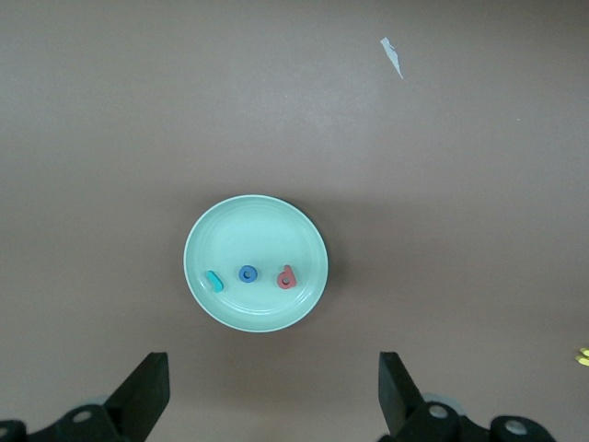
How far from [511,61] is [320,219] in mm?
313

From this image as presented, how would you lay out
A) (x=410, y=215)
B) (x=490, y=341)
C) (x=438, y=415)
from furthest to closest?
(x=490, y=341) > (x=410, y=215) > (x=438, y=415)

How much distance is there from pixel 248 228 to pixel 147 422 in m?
0.378

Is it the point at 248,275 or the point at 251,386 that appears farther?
the point at 251,386

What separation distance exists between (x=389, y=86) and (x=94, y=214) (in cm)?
44.5

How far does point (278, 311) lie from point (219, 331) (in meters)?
0.101

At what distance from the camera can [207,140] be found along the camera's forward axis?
480mm

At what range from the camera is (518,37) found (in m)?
0.438

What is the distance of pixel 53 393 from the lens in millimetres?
577

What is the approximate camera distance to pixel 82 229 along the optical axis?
515 mm

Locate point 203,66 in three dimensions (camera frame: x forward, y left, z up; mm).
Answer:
(460, 121, 205)

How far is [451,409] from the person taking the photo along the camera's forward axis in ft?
0.341

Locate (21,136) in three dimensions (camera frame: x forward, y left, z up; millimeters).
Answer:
(488, 381, 122)

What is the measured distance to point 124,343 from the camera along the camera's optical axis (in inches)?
21.75

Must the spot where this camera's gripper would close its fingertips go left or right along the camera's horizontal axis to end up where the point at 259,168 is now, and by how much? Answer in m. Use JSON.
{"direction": "left", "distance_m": 0.042}

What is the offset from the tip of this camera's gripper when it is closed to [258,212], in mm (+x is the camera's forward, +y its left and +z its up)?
(330, 44, 80)

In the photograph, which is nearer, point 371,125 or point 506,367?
point 371,125

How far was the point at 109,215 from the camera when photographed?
50.9 cm

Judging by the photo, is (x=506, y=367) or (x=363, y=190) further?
(x=506, y=367)

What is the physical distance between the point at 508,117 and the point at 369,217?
0.722 ft

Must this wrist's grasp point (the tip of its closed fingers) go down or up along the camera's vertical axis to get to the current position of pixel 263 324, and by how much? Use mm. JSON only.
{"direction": "down", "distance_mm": 81}

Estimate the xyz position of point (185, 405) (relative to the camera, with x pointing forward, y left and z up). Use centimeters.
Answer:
(57.2, 18.1, -29.2)

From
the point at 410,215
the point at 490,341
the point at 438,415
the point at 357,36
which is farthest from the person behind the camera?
the point at 490,341

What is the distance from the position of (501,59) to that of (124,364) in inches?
27.21

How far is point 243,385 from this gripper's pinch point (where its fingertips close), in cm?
44.5

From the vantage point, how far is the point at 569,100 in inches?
17.78

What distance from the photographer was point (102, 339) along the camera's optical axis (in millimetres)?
552
